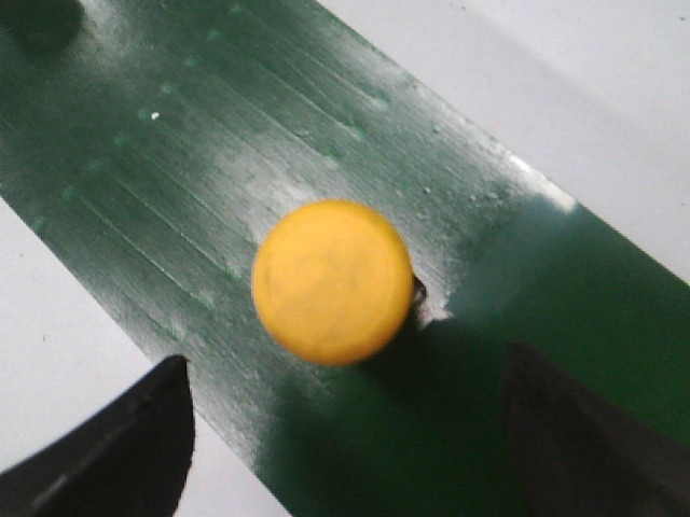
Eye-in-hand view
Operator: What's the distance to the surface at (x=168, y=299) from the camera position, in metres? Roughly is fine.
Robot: 0.20m
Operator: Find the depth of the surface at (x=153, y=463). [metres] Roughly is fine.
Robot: 0.09m
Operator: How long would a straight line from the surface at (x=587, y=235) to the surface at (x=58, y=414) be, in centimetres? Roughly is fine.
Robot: 26cm
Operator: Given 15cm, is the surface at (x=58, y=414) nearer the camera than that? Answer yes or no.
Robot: no
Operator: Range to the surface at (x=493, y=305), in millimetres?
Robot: 186mm
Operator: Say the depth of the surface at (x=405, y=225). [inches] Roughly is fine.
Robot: 8in
